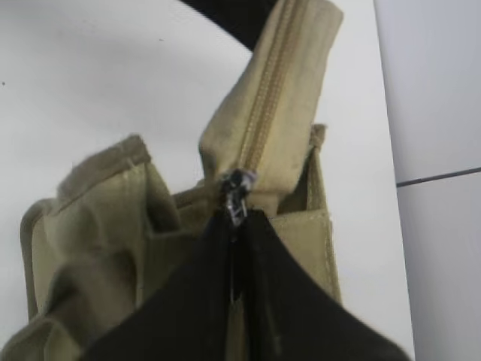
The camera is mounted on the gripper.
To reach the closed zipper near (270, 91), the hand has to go right.
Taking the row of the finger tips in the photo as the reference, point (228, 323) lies below it.
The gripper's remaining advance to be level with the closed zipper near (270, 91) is 10 millimetres.
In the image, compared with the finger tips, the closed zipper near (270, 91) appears higher.
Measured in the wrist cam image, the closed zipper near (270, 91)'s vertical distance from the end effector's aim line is 48 millimetres up.
